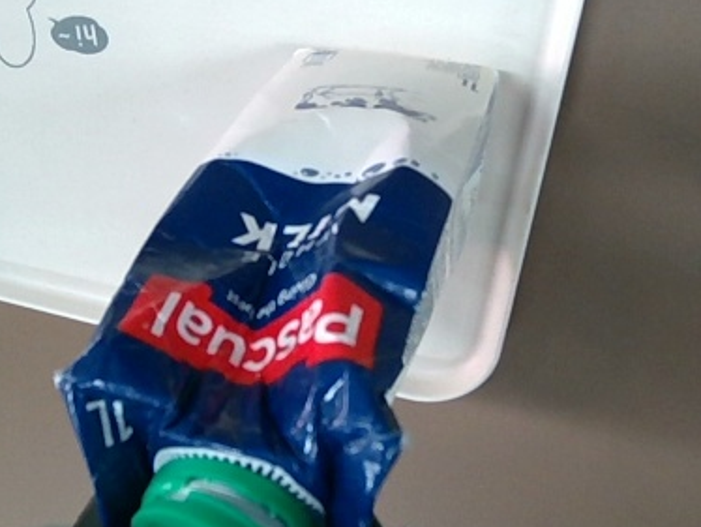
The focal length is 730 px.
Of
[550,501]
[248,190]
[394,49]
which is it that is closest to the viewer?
[248,190]

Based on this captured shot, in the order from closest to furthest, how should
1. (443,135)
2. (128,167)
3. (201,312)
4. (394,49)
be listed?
(201,312) < (443,135) < (394,49) < (128,167)

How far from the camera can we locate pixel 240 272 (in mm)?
141

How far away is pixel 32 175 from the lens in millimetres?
345

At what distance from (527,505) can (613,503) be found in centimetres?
3.9

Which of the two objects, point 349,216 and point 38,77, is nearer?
point 349,216

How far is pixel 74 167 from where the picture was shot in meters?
0.337

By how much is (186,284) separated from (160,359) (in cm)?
1.8

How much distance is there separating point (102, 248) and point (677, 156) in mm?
259

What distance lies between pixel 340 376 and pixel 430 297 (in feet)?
0.125

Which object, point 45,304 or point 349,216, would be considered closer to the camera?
point 349,216

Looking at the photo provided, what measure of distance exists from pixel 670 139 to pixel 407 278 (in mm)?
181

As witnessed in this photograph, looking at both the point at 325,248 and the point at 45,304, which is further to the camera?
the point at 45,304

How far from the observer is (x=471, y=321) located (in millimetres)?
320

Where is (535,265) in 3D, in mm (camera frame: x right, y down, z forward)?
(76, 0, 308)

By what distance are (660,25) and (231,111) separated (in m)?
0.167

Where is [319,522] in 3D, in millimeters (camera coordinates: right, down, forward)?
(-5, 41, 118)

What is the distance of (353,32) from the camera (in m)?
0.280

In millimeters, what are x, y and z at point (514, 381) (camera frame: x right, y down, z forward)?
(73, 53, 334)

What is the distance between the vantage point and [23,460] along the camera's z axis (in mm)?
435

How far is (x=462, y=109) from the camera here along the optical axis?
8.42 inches

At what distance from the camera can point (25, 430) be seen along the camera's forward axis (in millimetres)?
423

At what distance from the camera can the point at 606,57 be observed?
267 mm
